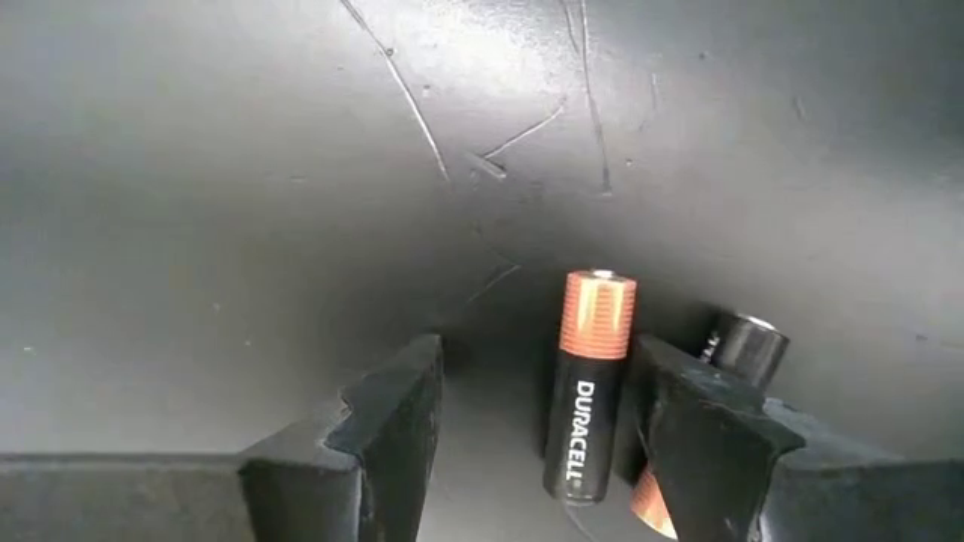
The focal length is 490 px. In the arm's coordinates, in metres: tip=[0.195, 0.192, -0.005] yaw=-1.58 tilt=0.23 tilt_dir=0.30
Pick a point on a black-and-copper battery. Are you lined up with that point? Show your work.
Black-and-copper battery: at (591, 322)
Spot straight below the gripper: (533, 345)
Offset right in the image ≈ 0.012 m
Offset up in the image ≈ 0.008 m
Image right, in the arm's axes = (cos(yaw), sin(yaw)) = (cos(-1.58), sin(-1.58)) = (-0.009, -1.000)
Image up, in the arm's axes = (-sin(yaw), cos(yaw)) = (1.000, -0.009)
Move = offset right × image right + offset up × image up = 0.012 × (-0.009, -1.000) + 0.008 × (1.000, -0.009) = (0.008, -0.012) m
New position = tip + move = (0.195, 0.192) + (0.008, -0.012) = (0.203, 0.180) m
Distance to move = √(0.008² + (-0.012)²) = 0.014 m
Lined up (within 0.02 m)? 0.014 < 0.02, so yes
